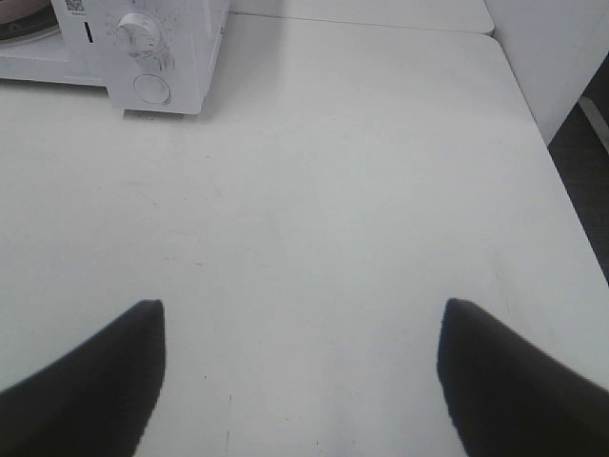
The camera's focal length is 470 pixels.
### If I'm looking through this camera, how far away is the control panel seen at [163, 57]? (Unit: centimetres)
The camera is 45.6 centimetres from the control panel seen at [163, 57].

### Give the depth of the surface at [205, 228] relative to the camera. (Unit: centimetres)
43.3 centimetres from the camera.

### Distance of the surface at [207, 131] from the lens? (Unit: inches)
Depth: 20.3 inches.

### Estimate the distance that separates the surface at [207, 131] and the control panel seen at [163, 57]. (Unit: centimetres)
I'd say 9.1 centimetres.

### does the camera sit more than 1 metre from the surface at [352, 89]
no

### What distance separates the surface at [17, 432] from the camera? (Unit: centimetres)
Depth: 6.3 centimetres.

